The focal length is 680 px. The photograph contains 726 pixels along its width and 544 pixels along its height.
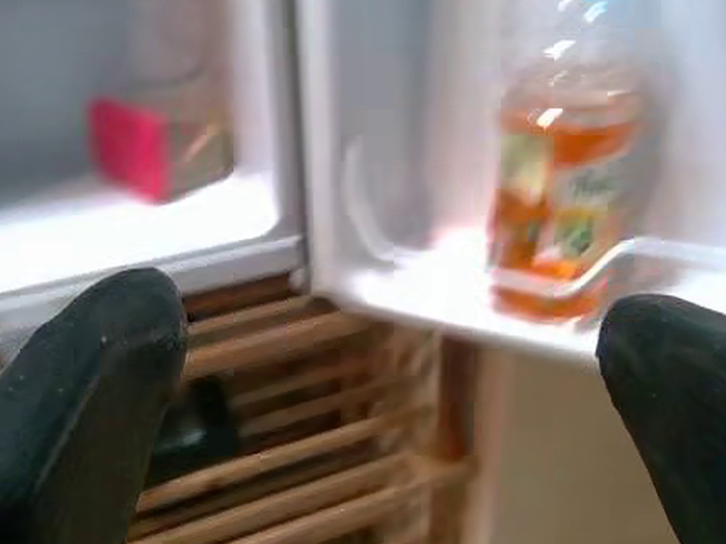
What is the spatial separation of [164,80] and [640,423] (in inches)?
21.79

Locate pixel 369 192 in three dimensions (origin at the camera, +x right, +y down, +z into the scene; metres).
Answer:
(0.003, -0.038, 0.325)

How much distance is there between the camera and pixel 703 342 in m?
0.078

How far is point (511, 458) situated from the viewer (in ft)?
1.859

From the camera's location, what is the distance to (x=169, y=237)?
0.457 m

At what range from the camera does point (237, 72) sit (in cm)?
48.2

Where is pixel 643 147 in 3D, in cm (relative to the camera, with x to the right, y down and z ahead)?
(11.0, -4.9, 26.5)

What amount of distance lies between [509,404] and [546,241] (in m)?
0.271

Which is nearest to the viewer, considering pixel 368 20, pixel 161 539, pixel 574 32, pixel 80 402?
pixel 80 402

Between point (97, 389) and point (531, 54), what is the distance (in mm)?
236

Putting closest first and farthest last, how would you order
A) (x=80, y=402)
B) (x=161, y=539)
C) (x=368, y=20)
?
(x=80, y=402) → (x=368, y=20) → (x=161, y=539)

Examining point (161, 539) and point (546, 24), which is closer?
point (546, 24)

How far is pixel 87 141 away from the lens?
0.561 metres

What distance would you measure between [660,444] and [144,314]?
67 mm

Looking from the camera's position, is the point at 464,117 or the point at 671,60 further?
the point at 464,117

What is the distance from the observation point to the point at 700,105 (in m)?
0.282

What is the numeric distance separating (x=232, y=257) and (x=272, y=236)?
3.1 centimetres

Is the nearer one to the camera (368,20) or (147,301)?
(147,301)

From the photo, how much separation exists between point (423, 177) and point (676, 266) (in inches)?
4.96

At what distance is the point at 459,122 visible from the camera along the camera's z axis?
1.102ft

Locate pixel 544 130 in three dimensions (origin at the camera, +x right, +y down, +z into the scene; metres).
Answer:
(0.071, -0.055, 0.263)

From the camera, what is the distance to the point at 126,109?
19.17 inches

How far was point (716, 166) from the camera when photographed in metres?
0.291
